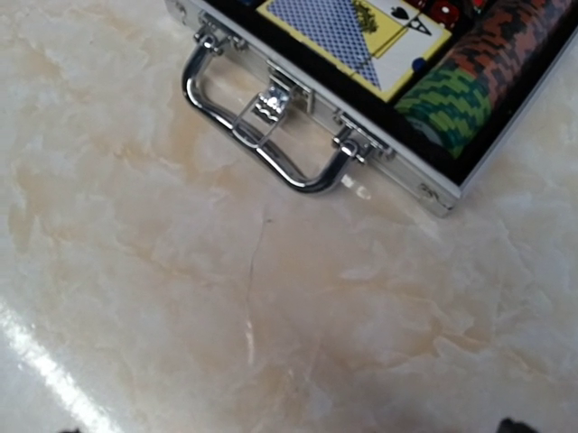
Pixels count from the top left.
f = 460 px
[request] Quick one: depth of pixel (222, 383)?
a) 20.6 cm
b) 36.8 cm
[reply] a
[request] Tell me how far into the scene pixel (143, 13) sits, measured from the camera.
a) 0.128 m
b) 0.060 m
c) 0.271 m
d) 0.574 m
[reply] c
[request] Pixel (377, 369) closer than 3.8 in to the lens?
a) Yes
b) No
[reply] b
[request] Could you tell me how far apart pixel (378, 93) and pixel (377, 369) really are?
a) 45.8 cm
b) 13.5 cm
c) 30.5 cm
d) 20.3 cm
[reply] b
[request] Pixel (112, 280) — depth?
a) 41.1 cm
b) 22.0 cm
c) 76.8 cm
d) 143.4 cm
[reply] b
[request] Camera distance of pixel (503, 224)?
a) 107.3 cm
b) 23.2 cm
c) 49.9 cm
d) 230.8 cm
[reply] b
